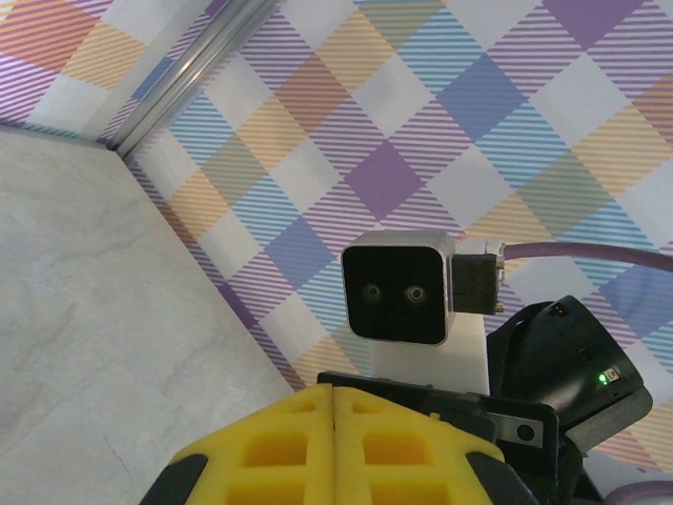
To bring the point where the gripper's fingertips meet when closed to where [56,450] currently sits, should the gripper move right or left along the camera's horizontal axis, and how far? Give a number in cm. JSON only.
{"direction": "left", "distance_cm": 21.1}

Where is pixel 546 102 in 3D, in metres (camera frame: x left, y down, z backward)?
(-0.294, -0.206, -0.557)

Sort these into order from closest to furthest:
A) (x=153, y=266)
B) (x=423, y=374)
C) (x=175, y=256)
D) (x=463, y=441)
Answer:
1. (x=463, y=441)
2. (x=423, y=374)
3. (x=153, y=266)
4. (x=175, y=256)

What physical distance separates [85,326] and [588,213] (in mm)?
628

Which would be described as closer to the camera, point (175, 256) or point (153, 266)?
point (153, 266)

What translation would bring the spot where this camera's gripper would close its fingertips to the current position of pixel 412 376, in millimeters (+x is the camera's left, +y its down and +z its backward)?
(-34, 16, -80)

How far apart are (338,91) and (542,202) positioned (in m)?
0.34

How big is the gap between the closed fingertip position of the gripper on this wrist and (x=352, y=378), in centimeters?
8.8

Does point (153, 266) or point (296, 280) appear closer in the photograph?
point (153, 266)

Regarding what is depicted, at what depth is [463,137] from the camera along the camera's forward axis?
589 mm

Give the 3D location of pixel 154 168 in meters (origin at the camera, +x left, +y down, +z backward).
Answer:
(0.308, -0.148, -0.717)

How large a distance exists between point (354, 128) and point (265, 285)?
0.950 ft

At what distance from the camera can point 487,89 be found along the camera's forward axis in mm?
574

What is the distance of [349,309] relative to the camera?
0.17m

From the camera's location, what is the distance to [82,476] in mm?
316

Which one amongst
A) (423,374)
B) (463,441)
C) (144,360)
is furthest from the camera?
(144,360)

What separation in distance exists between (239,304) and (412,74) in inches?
17.93

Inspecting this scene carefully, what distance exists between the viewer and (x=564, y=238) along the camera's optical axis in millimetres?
571

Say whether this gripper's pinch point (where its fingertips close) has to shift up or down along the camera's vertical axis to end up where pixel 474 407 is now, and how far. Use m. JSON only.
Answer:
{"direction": "down", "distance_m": 0.019}

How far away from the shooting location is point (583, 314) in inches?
8.42

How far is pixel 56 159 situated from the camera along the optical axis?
535 millimetres

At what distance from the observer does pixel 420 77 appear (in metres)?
0.59

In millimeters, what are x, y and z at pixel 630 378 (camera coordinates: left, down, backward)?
(-147, 61, -200)

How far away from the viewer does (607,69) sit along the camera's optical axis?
53.5cm

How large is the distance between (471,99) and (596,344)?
0.47 m

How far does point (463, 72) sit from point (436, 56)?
0.04 m

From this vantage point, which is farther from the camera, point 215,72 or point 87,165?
point 215,72
